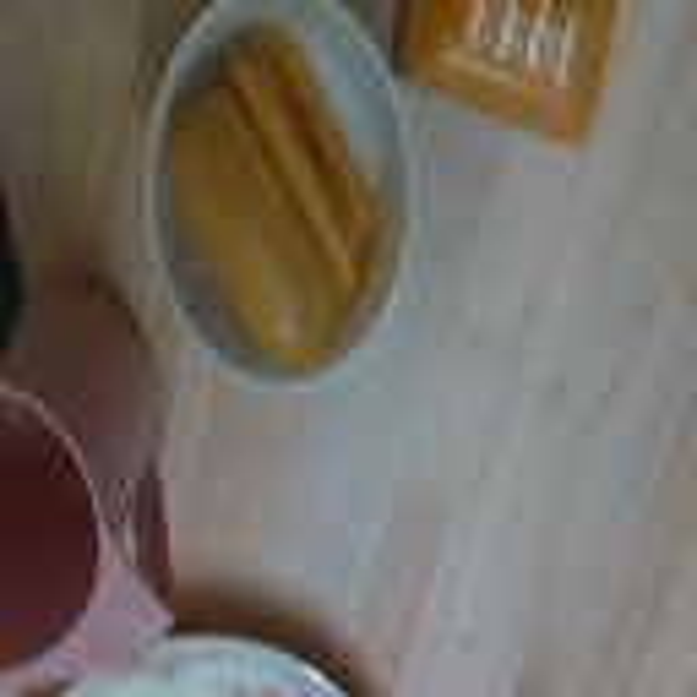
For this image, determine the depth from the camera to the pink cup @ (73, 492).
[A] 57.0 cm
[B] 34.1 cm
[B]

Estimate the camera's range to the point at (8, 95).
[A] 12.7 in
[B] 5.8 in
[A]

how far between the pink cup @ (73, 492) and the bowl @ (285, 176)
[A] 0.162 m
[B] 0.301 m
[A]

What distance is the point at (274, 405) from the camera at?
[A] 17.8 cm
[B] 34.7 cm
[B]

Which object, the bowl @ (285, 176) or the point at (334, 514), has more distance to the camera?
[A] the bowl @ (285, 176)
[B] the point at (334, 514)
[B]

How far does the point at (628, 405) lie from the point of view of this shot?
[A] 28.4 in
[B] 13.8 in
[B]

